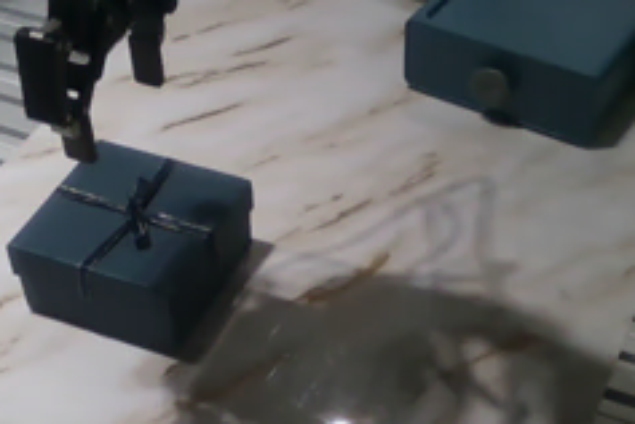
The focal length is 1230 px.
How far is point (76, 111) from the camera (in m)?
0.770
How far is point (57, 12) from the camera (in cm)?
74.2
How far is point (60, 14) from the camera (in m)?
0.745
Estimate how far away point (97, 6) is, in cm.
75.5
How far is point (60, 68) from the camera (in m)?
0.736
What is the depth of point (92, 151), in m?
0.803
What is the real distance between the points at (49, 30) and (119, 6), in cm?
6.3
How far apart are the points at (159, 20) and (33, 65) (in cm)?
12.2
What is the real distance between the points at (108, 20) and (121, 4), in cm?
2.7
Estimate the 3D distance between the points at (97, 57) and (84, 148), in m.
0.064
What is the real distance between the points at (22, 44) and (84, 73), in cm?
4.7
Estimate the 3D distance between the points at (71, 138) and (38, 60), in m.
0.067
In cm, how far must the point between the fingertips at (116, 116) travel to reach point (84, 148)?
5.1
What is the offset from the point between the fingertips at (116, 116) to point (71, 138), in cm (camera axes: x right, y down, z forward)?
-2.3, 2.4, -5.1
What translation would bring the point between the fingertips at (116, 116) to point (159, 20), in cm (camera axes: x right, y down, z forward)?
3.1, -6.2, -1.4
